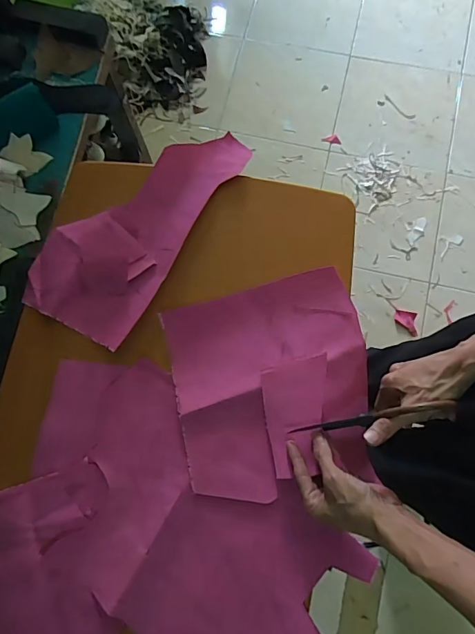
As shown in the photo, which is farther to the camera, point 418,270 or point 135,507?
point 418,270

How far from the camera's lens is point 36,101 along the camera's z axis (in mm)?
819

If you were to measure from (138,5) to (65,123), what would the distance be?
4.249 feet

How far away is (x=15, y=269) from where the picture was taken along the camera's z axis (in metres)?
0.77

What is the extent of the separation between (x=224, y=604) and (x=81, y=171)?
26.66 inches

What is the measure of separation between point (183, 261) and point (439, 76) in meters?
1.44

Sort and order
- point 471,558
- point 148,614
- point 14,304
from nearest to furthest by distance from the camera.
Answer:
1. point 471,558
2. point 148,614
3. point 14,304

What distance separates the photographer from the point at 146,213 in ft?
2.21

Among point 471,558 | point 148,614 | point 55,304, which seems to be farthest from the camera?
point 55,304

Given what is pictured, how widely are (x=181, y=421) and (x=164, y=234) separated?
28.6 cm

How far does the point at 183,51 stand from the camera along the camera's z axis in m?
1.60

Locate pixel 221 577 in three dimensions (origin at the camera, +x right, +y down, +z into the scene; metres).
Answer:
(-0.021, 0.334, 0.543)

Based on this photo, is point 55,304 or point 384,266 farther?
point 384,266

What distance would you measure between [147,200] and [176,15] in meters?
1.28

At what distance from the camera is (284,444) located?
21.96 inches

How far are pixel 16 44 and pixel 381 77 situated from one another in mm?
1229

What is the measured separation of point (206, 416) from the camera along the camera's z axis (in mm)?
579

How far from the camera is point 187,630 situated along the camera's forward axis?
20.64 inches

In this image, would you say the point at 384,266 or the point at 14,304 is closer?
the point at 14,304

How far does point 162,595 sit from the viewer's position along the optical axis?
53.4 cm

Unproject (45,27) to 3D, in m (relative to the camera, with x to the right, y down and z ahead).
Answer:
(-0.397, -0.598, 0.877)

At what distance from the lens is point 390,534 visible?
0.43 metres

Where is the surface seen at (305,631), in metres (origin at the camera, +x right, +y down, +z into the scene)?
(0.083, 0.383, 0.518)
